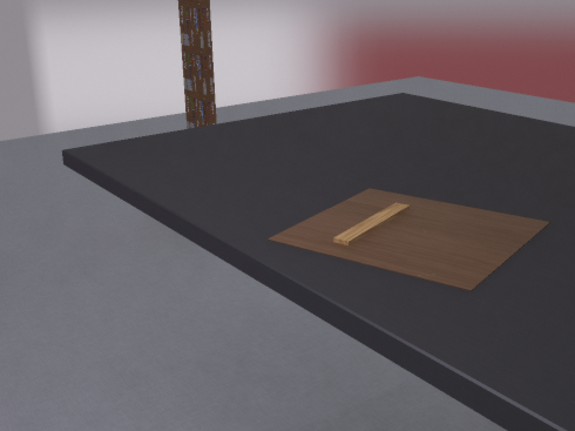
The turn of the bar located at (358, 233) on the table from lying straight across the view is 54°.
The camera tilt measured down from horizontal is 20°.
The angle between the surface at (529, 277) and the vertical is 90°.
